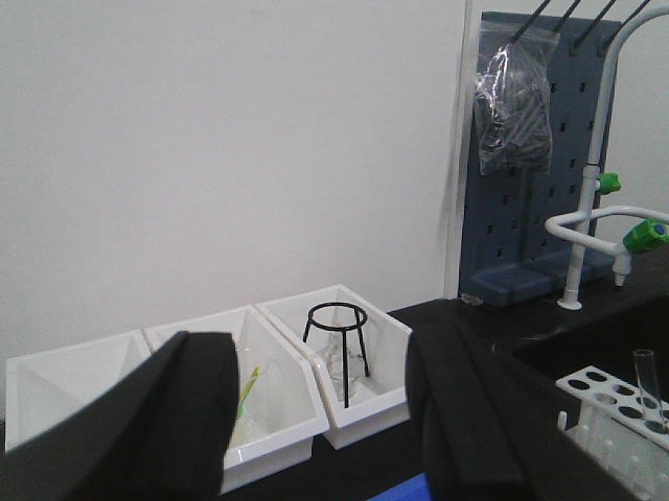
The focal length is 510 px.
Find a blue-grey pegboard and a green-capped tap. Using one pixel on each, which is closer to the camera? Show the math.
Blue-grey pegboard: at (512, 261), depth ≈ 108.1 cm
Green-capped tap: at (649, 234), depth ≈ 72.6 cm
Comparison: 72.6 < 108.1
Closer to the camera: green-capped tap
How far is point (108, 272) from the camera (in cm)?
71.0
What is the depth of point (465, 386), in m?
0.096
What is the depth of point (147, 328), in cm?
69.9
